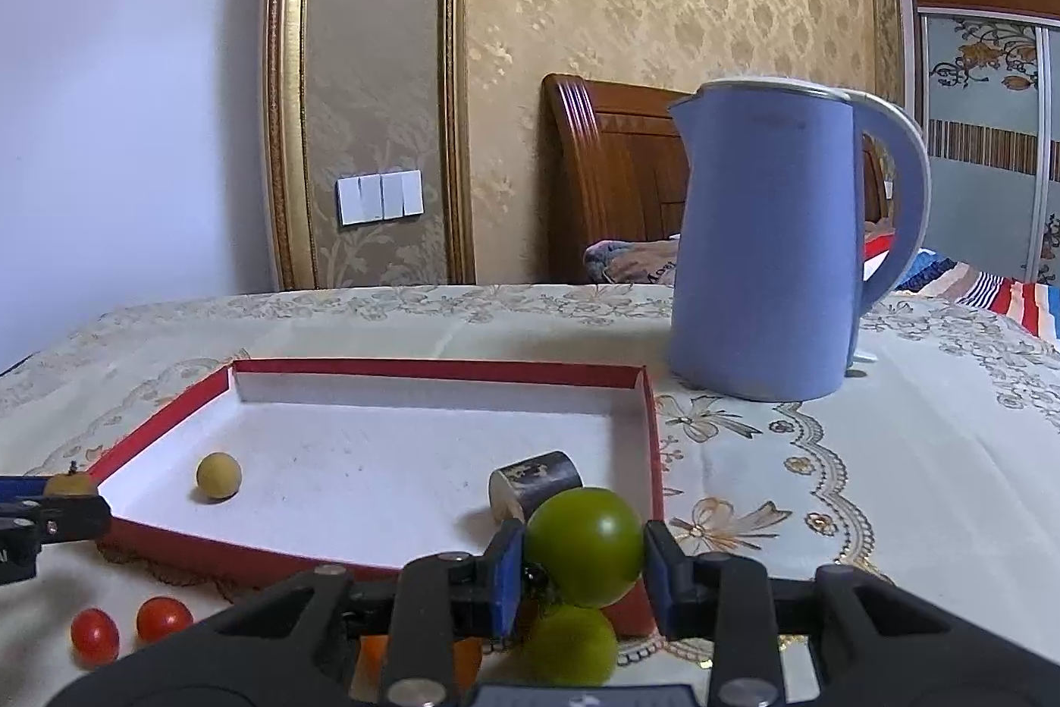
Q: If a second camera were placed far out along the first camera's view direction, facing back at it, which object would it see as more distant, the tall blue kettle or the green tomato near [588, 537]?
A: The green tomato.
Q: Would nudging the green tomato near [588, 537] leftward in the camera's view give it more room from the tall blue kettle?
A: Yes.
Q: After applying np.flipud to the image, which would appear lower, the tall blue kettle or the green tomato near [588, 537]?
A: The tall blue kettle.
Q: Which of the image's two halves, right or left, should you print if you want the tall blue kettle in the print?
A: Right.
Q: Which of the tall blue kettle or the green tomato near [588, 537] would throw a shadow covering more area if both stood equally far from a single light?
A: The tall blue kettle.
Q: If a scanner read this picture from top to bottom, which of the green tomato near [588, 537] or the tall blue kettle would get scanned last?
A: The green tomato.
